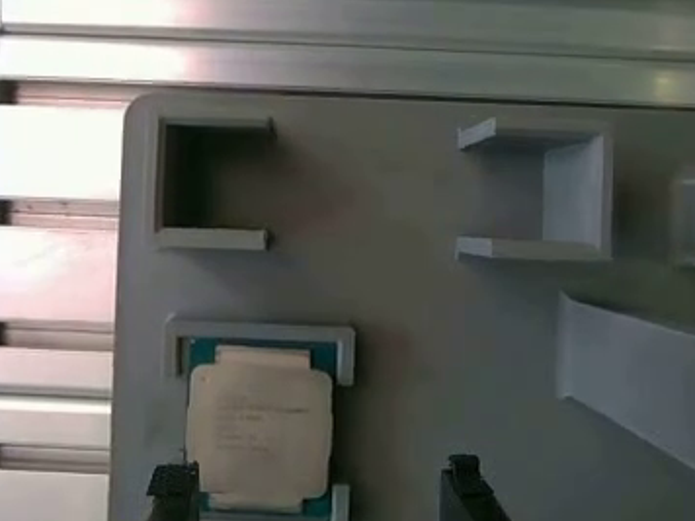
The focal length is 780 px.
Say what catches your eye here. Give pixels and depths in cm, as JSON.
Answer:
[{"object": "cpu", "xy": [260, 432], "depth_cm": 23.3}]

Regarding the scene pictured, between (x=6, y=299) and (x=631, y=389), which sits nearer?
(x=631, y=389)

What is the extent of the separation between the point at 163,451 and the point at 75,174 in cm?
9.3

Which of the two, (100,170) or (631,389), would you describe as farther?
(100,170)

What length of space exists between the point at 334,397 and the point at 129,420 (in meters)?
0.07

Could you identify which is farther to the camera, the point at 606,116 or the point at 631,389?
the point at 606,116

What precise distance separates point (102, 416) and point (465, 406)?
0.12 m

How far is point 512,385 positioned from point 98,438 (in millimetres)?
134

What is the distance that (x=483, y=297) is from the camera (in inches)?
9.99

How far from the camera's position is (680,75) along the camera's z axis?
262mm

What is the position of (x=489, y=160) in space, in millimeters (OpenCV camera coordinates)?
(45, -32, 251)

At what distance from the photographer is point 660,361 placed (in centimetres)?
19.7

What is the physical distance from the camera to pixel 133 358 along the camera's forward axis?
24.4 centimetres

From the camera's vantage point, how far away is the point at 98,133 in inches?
9.67

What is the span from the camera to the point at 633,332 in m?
0.21

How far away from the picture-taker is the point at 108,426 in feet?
0.83

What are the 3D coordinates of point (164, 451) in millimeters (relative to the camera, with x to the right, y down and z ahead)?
(-58, 60, 246)

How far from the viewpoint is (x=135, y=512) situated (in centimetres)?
24.6
